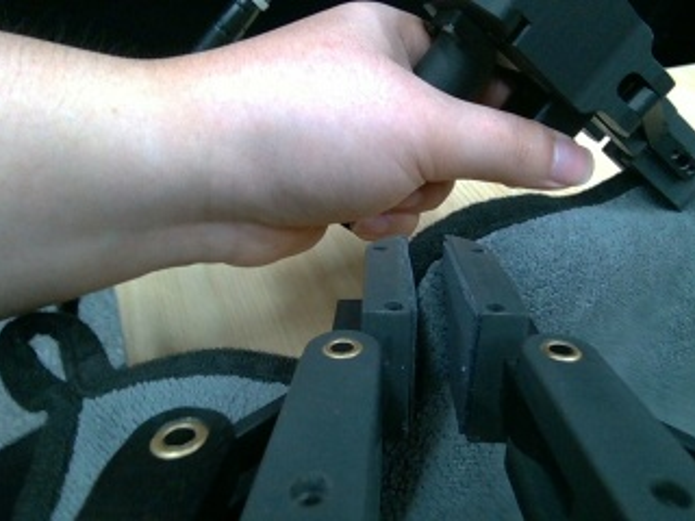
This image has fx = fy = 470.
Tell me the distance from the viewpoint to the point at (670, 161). 163 mm
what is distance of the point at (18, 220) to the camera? 129 mm
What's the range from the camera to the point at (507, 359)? 75 mm
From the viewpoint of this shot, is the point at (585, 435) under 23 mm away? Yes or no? No
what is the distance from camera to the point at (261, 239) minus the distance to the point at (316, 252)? -94 mm
